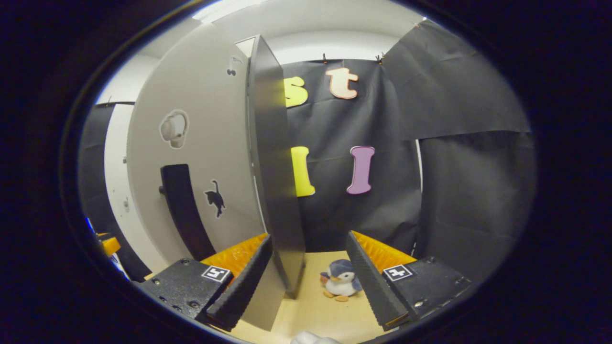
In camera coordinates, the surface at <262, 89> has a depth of 32.2 cm.
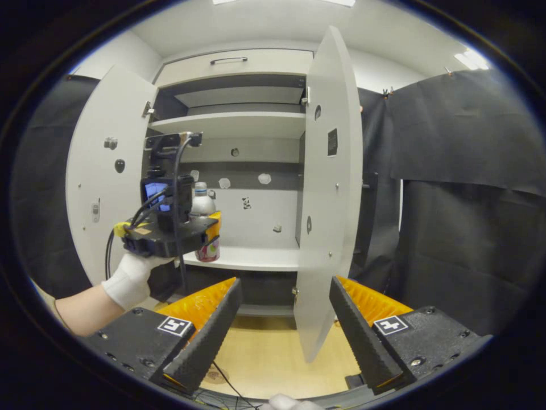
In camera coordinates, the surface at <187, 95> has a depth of 51.6 cm.
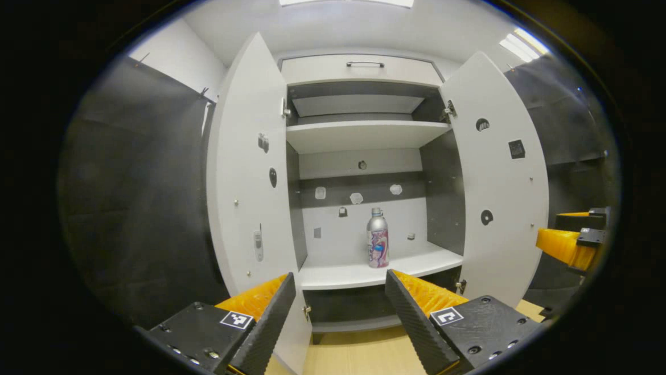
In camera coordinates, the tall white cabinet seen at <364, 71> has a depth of 40.4 cm.
